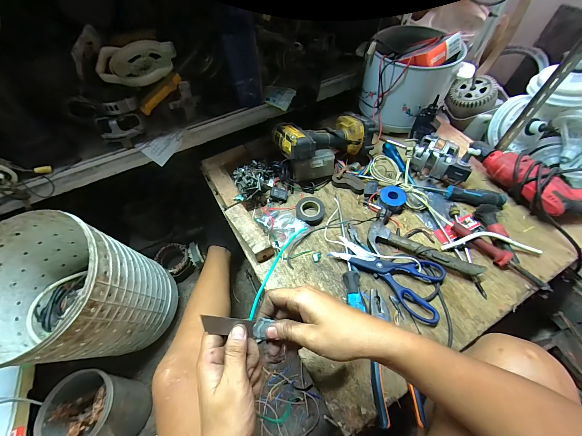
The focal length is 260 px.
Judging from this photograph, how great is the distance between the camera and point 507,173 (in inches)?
21.42

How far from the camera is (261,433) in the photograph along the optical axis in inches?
24.02

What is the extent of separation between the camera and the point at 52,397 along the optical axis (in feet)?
1.743

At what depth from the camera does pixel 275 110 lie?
65.6cm

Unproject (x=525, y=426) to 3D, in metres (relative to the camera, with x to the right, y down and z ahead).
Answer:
(0.200, 0.179, 0.225)

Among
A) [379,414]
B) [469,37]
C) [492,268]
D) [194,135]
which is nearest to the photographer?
[379,414]

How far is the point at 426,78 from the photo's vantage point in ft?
1.890

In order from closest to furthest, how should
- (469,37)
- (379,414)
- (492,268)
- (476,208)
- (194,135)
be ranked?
(379,414), (492,268), (476,208), (194,135), (469,37)

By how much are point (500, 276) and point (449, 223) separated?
0.124 m

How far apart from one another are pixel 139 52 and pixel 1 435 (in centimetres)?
83.3

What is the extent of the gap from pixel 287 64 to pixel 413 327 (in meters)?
0.651

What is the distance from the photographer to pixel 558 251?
499 mm

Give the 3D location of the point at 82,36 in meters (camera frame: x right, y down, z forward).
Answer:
(-0.426, -0.371, 0.539)

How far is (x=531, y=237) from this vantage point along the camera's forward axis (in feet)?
1.682

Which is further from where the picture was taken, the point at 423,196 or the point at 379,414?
the point at 423,196

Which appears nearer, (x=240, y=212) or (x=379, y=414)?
(x=379, y=414)

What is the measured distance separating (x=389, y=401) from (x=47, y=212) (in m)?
0.678

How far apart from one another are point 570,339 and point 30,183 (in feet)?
3.900

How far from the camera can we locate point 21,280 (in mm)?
555

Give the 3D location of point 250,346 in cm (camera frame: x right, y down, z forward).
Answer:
(-4.2, 13.3, 27.1)

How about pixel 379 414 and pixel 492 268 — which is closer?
pixel 379 414

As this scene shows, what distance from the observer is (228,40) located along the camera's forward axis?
1.743 ft

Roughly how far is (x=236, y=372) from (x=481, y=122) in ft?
2.711
